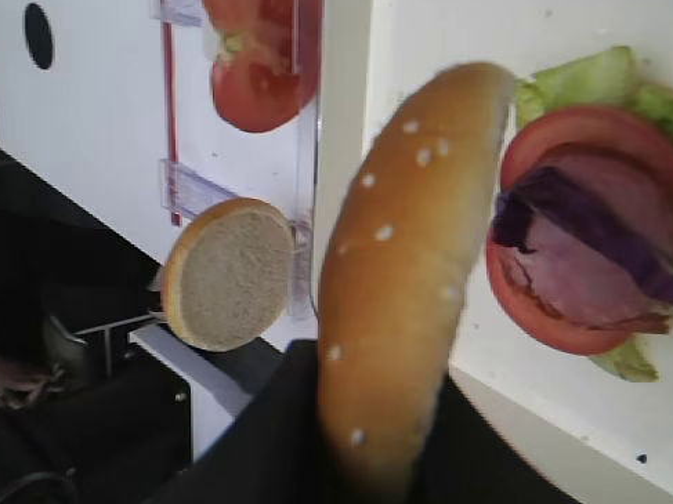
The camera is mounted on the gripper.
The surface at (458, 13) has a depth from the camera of 28.4 centimeters.
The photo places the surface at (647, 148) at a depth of 20.6 centimeters.
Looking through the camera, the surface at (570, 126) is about 22.1 centimeters away.
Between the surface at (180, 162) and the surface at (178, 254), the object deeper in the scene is the surface at (180, 162).
